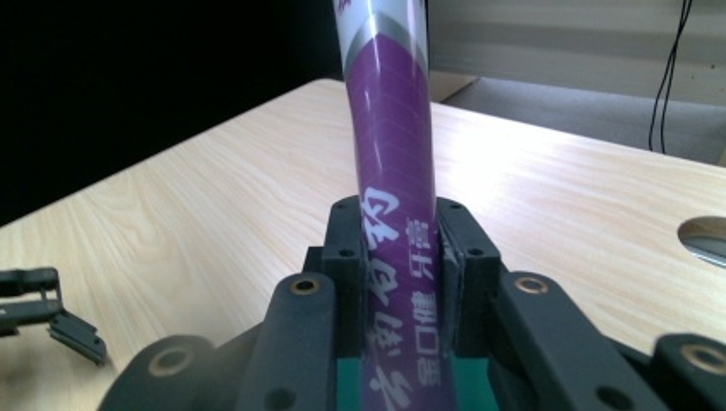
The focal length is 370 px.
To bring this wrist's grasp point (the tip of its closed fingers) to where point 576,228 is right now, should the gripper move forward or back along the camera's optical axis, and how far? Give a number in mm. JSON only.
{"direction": "forward", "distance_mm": 146}

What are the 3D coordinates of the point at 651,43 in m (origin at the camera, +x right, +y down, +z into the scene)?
(0.818, -0.457, 1.046)

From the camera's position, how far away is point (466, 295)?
0.252ft

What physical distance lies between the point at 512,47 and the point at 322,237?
1324 mm

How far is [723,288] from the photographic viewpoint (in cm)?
20.4

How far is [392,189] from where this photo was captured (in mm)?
83

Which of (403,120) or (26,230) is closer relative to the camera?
(403,120)

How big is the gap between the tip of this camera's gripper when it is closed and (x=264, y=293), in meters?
0.184

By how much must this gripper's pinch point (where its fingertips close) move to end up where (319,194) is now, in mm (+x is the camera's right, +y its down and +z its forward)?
(-50, -17, 244)

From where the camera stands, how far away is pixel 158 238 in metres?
0.351

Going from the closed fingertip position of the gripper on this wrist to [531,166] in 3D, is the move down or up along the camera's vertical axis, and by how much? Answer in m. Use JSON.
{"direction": "up", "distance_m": 0.040}

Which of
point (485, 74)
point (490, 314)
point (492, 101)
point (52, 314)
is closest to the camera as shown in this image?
point (490, 314)

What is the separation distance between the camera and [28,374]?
25.3 centimetres

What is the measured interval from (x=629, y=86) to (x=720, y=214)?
1.141 m

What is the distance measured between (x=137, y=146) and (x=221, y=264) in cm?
54.2

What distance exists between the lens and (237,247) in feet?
1.041

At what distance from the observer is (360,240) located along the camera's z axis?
3.28 inches

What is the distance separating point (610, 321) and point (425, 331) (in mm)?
175

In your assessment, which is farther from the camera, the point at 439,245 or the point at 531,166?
the point at 531,166

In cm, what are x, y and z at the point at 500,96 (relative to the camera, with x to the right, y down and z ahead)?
(68.9, -53.9, 184.8)

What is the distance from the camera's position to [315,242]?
302 millimetres

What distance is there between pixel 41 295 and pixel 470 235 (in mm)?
295

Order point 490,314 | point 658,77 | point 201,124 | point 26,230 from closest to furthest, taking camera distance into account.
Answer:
point 490,314 → point 26,230 → point 201,124 → point 658,77

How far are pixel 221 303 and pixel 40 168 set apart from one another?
0.605 metres

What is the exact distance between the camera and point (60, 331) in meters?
0.233

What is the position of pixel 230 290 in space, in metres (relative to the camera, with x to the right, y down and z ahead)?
(-0.099, 0.064, 0.278)

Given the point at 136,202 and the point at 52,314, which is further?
the point at 136,202
